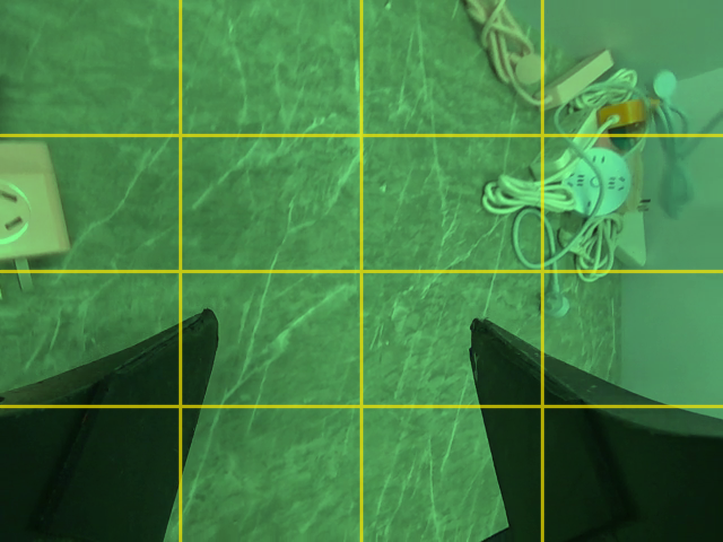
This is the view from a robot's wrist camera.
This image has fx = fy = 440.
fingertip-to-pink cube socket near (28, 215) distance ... 187mm
